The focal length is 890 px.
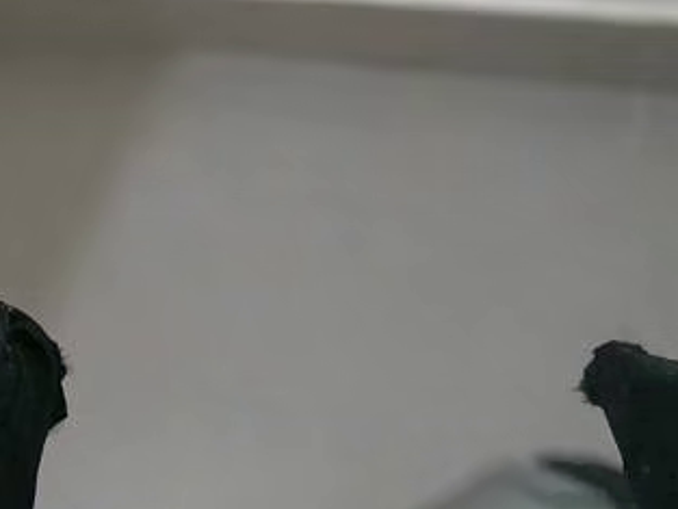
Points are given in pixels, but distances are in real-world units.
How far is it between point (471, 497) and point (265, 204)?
0.567 m

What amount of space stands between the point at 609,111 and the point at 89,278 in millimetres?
513

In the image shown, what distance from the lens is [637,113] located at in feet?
2.832

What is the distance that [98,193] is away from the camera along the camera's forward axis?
0.807m

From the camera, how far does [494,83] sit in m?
0.874

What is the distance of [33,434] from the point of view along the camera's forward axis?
0.091 metres

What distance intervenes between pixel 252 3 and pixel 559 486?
689 mm

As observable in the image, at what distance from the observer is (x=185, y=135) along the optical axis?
33.26 inches

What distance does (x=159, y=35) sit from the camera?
89.4 cm

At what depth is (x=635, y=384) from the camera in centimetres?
9.9

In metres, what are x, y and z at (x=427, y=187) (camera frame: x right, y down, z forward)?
(0.079, -0.061, 0.810)

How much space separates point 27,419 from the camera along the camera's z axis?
0.294 ft

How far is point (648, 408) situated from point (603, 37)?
0.794 metres

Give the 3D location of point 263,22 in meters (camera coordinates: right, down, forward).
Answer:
(-0.075, -0.226, 0.856)

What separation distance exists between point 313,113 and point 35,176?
27.3 cm

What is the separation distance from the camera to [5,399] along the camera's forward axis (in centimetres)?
8.3

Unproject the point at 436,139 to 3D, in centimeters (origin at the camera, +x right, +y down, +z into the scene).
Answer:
(9.0, -10.7, 83.7)
